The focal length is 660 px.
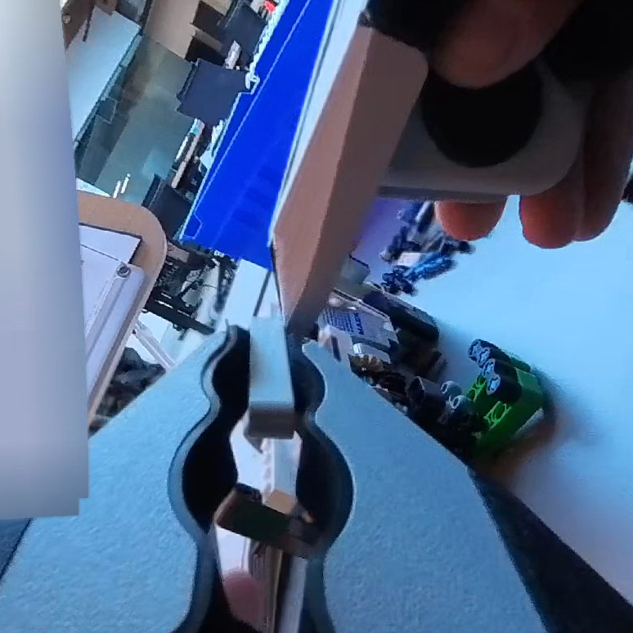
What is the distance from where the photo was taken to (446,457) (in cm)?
9.9

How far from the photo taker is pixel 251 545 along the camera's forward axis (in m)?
0.308

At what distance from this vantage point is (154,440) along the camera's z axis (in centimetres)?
9.9

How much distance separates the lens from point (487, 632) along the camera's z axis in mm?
70

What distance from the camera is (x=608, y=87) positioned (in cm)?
17.6

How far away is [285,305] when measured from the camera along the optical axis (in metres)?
0.153

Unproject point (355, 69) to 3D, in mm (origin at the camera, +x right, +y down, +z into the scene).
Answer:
(6, -44, 133)

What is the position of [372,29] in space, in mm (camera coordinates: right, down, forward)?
(9, -49, 130)

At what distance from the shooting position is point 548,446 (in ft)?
0.652

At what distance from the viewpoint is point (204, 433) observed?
101 millimetres

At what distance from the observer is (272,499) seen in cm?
20.8
